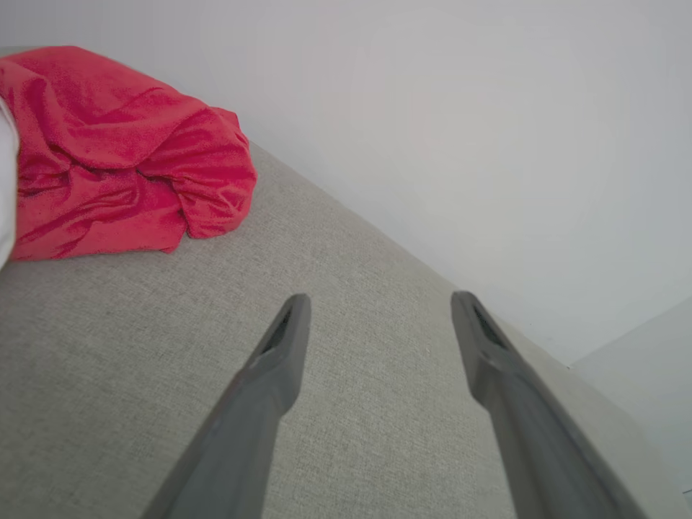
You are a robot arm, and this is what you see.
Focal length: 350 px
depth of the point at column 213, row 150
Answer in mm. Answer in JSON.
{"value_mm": 254}
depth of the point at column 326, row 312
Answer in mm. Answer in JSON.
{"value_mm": 282}
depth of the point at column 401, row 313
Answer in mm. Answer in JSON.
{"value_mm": 326}
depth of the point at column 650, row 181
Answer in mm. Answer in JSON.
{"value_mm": 533}
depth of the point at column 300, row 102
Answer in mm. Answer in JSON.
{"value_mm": 512}
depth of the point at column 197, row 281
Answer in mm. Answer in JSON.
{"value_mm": 244}
